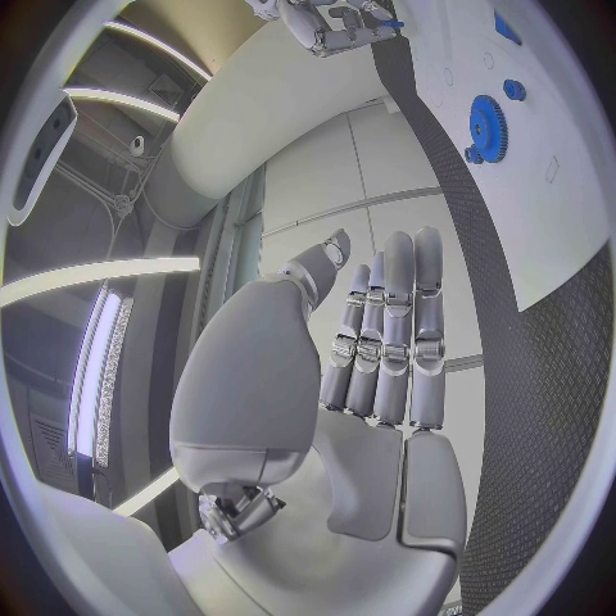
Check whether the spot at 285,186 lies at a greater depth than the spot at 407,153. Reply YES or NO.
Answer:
YES
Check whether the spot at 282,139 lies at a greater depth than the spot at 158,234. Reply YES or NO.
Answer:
NO
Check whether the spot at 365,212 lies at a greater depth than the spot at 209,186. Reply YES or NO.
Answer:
NO
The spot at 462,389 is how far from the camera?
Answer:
~65.3 cm
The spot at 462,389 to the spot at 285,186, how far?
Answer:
~172.3 cm
